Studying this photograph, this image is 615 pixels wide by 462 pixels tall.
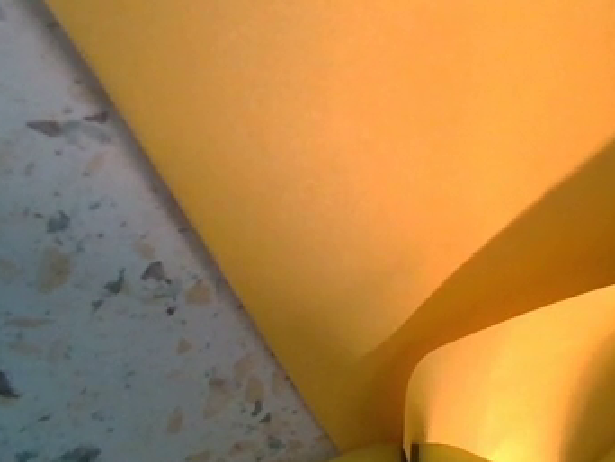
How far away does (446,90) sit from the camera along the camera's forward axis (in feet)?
0.26

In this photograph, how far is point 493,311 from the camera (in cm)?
9.0

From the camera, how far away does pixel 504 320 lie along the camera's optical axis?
9.1 cm

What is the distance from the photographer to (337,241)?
0.261ft

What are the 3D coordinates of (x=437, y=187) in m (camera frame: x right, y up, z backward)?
(0.016, 0.005, -0.083)

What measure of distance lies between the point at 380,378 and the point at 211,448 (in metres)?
0.02

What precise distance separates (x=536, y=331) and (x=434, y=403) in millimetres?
17

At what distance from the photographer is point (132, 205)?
0.07 meters

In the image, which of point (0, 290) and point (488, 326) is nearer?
point (0, 290)

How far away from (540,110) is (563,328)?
3.0 cm

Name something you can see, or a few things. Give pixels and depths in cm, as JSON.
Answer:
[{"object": "paper", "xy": [455, 65], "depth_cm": 7.9}]

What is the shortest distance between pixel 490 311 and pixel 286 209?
32 millimetres

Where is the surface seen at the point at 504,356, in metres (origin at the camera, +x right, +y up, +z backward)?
(0.026, -0.017, -0.090)

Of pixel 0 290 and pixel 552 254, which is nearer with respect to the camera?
pixel 0 290

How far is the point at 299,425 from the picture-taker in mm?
86

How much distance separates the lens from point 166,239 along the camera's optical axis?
7.4cm

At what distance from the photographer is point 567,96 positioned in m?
0.09
